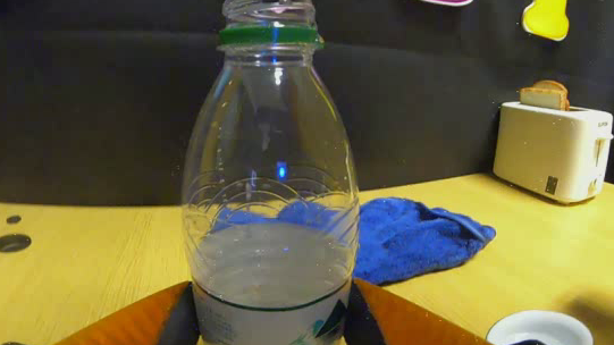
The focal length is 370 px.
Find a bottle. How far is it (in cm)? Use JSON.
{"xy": [268, 193], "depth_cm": 9.3}
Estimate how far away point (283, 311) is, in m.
0.091
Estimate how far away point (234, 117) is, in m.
0.097
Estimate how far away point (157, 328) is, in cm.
9.3
